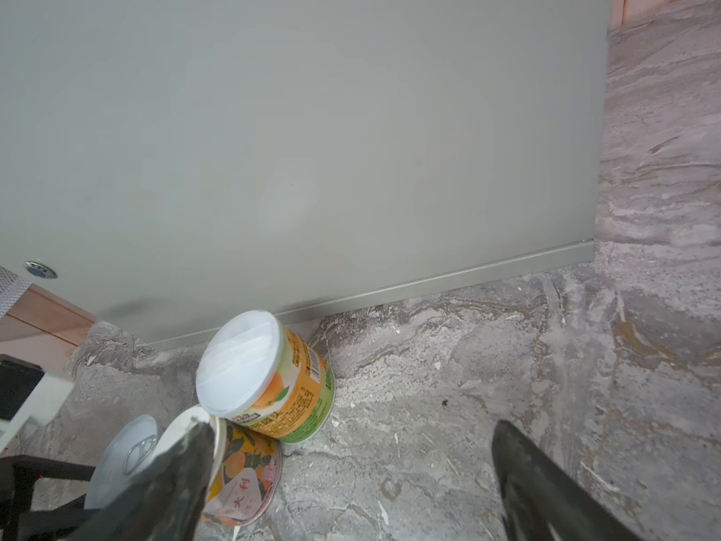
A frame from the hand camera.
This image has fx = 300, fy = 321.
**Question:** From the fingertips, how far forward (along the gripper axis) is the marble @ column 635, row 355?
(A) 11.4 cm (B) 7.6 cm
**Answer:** B

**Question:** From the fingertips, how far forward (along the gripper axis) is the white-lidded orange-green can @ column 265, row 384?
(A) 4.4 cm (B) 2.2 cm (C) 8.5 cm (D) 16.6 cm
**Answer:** C

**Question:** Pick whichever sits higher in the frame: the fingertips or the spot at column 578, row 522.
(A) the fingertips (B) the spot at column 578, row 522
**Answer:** A

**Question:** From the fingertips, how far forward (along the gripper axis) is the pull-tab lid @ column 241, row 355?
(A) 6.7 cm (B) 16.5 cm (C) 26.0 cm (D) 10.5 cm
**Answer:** D

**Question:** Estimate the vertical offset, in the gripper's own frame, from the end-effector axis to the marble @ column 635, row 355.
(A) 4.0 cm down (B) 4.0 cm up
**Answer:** A

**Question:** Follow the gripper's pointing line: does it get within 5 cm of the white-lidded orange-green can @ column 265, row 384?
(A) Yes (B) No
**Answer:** B

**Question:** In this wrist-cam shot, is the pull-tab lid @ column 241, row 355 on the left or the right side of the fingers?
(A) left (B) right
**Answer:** A

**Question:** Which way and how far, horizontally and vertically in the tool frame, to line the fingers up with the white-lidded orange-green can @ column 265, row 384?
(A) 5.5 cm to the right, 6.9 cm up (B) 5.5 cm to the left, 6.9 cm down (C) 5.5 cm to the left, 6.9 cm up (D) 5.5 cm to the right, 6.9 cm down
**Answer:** B

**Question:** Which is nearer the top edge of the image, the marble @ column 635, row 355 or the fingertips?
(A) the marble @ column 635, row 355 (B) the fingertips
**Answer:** A

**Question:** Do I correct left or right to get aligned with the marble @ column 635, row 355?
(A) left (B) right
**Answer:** B

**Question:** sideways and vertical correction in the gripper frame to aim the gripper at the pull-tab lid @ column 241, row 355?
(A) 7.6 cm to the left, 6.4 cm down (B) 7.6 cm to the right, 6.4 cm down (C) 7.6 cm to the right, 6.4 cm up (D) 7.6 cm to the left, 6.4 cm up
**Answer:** A

